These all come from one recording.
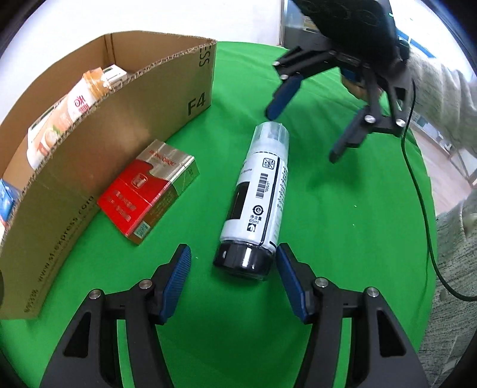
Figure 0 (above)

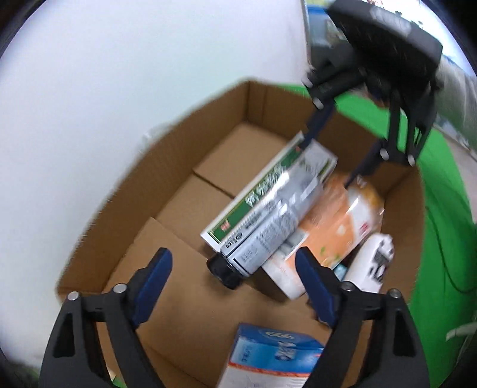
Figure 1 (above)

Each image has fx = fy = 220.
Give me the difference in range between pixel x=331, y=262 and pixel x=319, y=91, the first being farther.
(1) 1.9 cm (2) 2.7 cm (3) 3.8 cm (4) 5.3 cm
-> 4
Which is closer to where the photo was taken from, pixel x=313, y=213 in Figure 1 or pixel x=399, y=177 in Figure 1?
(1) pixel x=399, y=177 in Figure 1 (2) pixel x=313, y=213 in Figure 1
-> 2
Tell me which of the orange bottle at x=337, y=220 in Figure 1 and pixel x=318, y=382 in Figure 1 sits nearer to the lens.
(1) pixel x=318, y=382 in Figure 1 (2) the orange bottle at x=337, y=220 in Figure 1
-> 1
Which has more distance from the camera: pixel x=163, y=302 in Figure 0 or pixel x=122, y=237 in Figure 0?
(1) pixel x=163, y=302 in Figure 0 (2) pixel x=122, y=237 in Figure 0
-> 2
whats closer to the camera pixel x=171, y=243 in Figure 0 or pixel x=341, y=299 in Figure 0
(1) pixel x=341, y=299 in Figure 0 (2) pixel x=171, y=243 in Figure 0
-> 1
